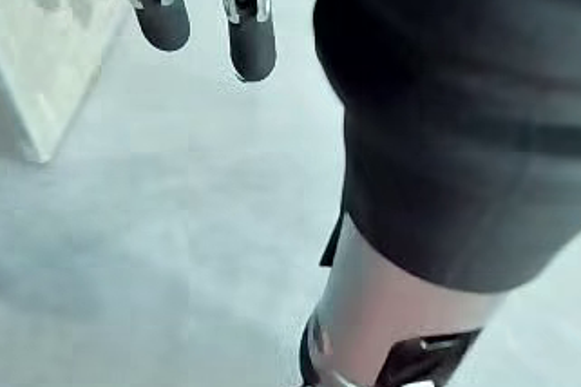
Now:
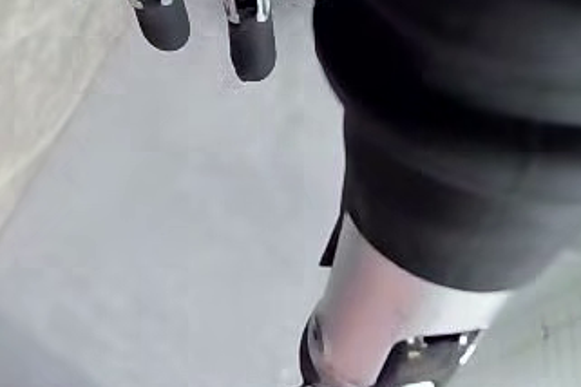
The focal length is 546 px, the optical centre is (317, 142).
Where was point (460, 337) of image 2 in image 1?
on the gripper
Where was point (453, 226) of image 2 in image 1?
on the gripper
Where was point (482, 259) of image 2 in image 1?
on the gripper
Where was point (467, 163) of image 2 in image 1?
on the gripper
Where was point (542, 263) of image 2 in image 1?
on the gripper
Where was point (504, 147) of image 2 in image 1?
on the gripper
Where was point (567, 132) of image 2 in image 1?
on the gripper
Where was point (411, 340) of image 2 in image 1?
on the gripper
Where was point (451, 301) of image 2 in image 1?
on the gripper
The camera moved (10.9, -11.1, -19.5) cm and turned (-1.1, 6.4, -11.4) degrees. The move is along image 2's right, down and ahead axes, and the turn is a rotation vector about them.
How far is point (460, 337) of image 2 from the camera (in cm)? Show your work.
Same point in image 1: it moves with the camera, so can't triangulate
Estimated depth ≈ 9.5 cm
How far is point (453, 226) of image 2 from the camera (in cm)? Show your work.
Same point in image 1: it moves with the camera, so can't triangulate
Estimated depth ≈ 7.2 cm
